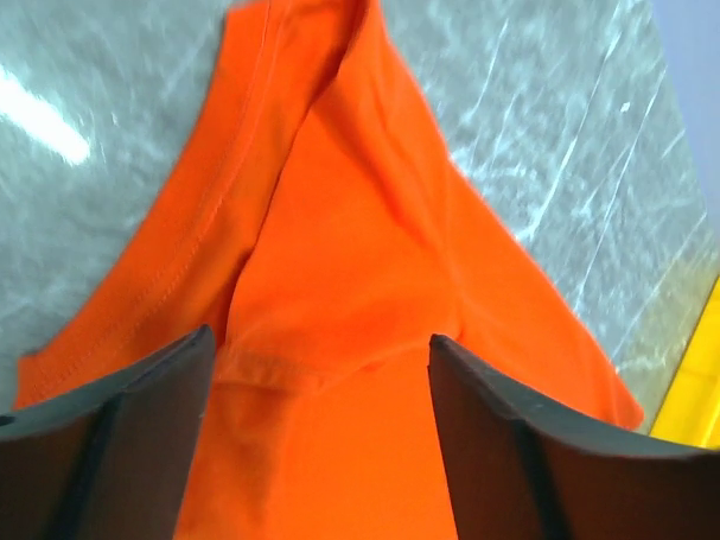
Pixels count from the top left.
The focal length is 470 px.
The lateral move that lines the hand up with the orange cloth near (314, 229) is 0.9 cm left.
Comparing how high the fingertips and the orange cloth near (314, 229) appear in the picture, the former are lower.
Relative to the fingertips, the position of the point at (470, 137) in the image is higher.
